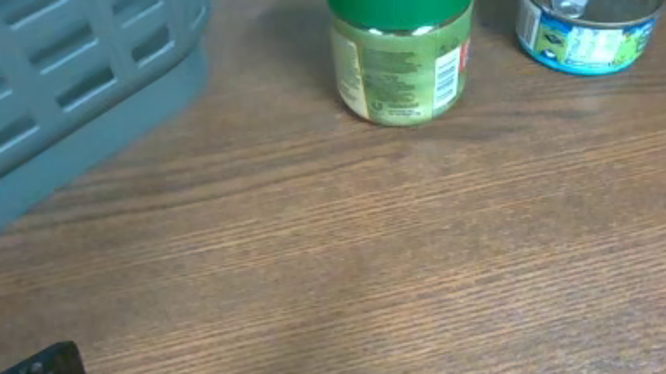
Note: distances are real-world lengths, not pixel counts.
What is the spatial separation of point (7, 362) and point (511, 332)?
0.193 metres

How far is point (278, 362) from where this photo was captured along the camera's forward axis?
21.8 centimetres

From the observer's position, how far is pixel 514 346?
21.0 cm

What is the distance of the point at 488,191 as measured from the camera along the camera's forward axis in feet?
0.832

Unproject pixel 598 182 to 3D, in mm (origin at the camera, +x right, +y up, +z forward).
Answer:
(122, 2, 250)

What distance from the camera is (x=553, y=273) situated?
0.741 feet

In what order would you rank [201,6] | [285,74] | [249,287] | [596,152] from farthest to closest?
[285,74] > [201,6] > [596,152] > [249,287]

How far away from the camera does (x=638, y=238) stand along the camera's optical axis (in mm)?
231

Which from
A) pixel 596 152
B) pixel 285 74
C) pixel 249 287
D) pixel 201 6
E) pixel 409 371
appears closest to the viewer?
pixel 409 371

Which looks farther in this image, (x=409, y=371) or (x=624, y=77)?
(x=624, y=77)

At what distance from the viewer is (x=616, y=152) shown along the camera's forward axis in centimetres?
25.9

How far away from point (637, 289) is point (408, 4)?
0.146 metres

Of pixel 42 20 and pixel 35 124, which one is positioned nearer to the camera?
pixel 42 20

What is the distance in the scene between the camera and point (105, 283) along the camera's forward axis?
0.247 metres

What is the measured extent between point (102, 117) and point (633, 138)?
0.254 metres

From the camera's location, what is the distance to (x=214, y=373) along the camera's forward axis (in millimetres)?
218

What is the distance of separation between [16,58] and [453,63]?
0.178 m

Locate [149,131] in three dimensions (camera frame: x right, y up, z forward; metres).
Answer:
(-0.093, 0.028, 0.298)

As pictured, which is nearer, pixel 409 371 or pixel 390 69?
pixel 409 371

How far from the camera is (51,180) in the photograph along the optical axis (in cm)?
27.4

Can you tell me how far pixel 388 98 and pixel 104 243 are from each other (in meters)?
0.143

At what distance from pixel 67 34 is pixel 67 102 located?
3.6 centimetres

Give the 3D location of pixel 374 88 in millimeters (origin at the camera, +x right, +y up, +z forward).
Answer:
(20, 46, 263)
